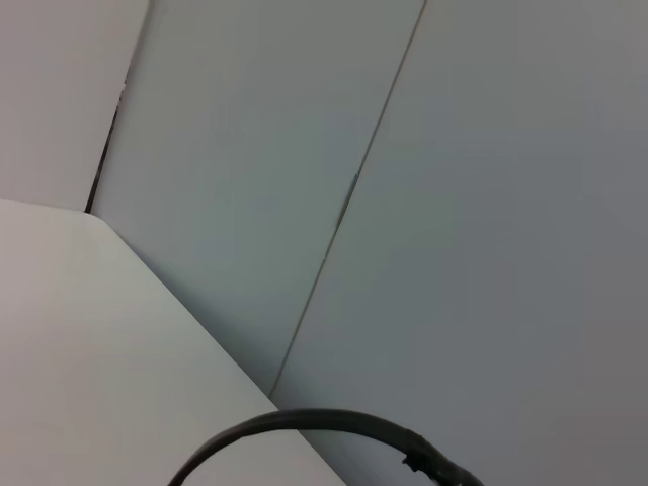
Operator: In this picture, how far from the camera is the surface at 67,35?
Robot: Roughly 684 mm.
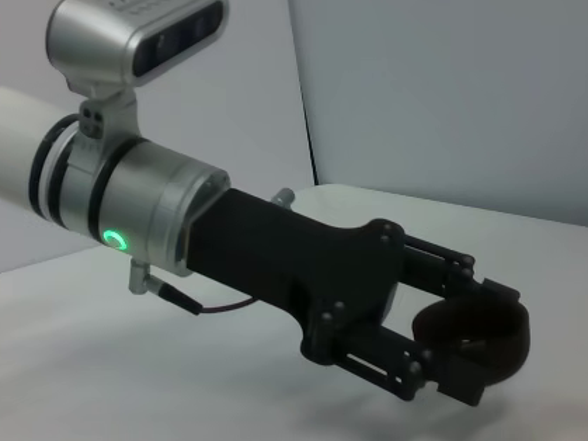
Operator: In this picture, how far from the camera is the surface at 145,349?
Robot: Roughly 563 mm.
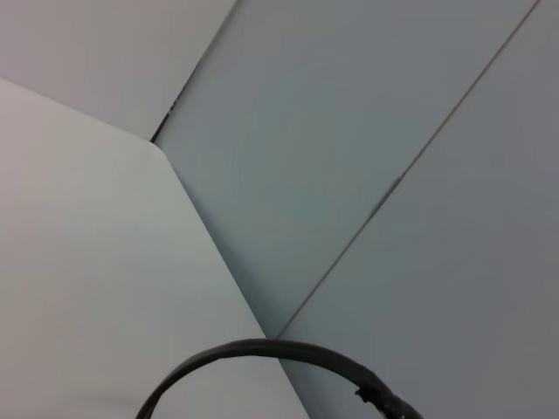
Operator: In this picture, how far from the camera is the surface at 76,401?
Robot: Roughly 321 mm.
